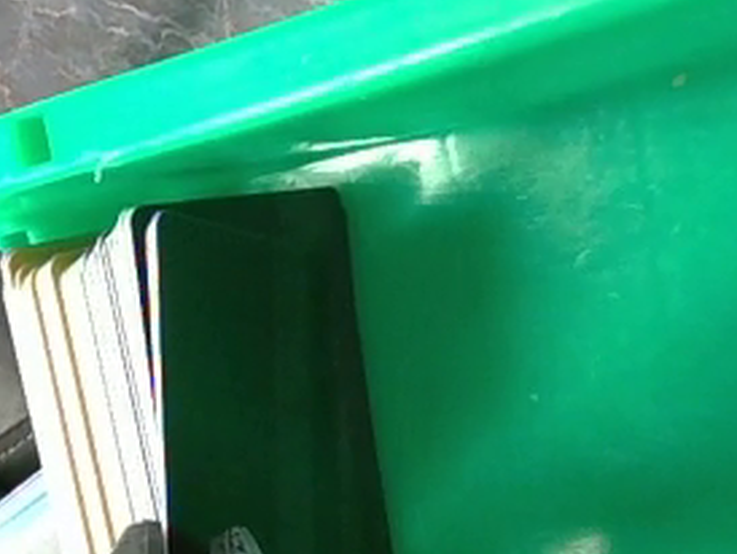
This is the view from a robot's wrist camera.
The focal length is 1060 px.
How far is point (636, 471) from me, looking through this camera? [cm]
Around 18.2 cm.
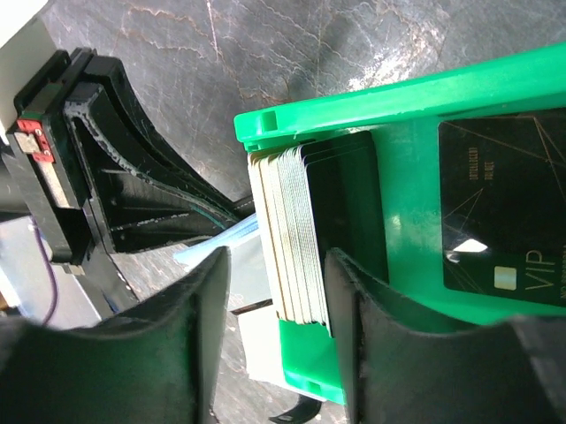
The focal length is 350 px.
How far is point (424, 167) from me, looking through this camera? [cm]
Around 16.7 cm.
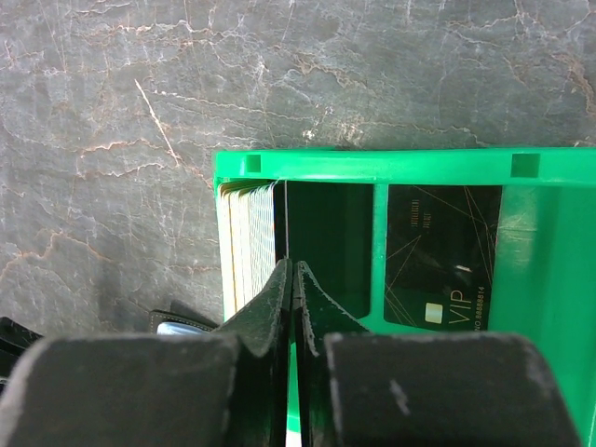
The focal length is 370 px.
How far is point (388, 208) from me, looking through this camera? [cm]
Around 19.1 cm.
